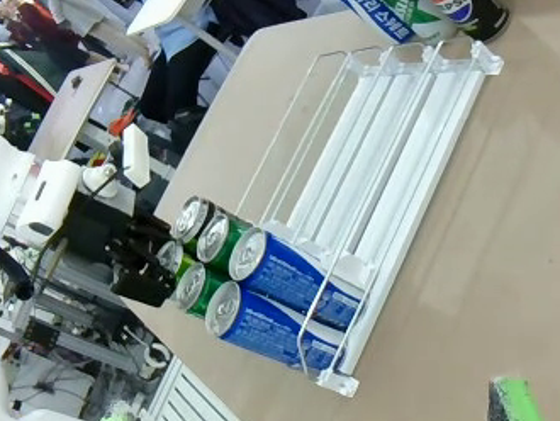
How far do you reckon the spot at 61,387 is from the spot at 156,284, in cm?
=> 309.9 centimeters
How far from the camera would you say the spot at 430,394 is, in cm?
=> 49.4 centimeters
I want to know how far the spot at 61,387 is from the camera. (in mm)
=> 3353 millimeters
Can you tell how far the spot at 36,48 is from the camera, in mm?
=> 4347 millimeters
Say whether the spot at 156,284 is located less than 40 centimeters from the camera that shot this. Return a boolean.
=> false
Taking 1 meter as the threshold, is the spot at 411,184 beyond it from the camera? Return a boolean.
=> false
